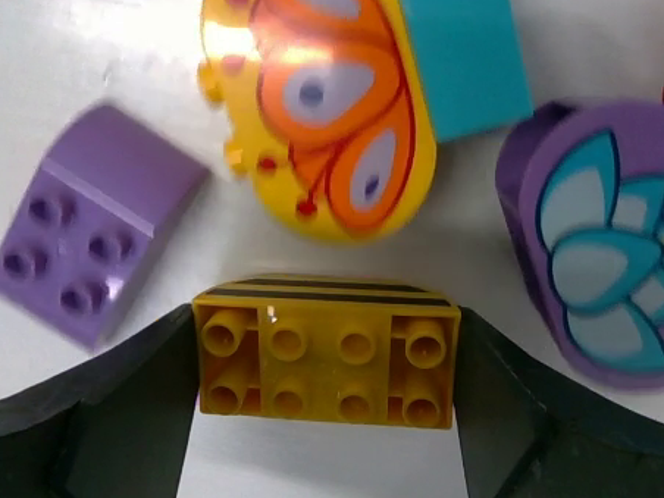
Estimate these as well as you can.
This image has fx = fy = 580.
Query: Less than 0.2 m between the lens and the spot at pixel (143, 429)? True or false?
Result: true
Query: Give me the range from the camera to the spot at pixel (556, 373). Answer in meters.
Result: roughly 0.098 m
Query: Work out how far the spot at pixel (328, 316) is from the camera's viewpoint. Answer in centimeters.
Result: roughly 12.7 cm
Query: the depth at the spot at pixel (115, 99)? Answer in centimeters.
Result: roughly 14.8 cm
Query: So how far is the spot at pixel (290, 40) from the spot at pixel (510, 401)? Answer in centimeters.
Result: roughly 7.6 cm
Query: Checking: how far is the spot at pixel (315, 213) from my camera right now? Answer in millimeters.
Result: roughly 118 mm
